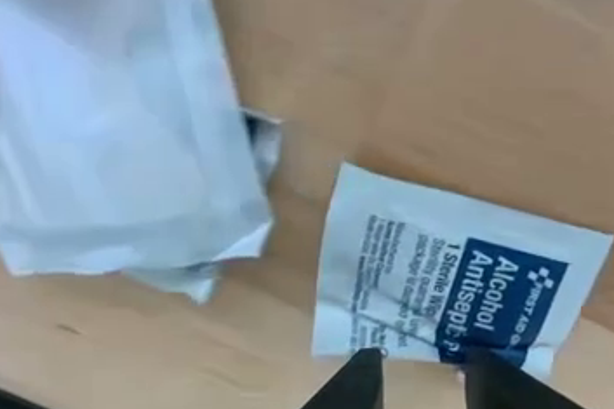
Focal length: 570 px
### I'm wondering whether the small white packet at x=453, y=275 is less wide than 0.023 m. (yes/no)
no

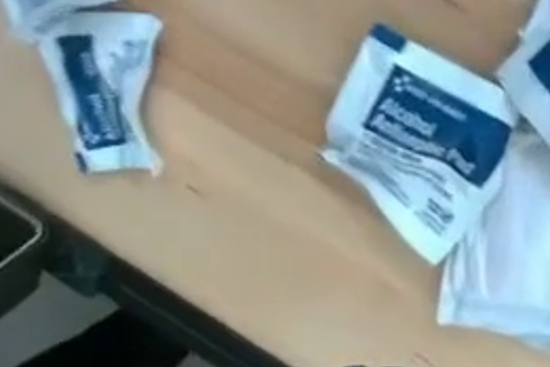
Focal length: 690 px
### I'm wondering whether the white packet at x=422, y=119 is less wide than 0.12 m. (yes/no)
yes

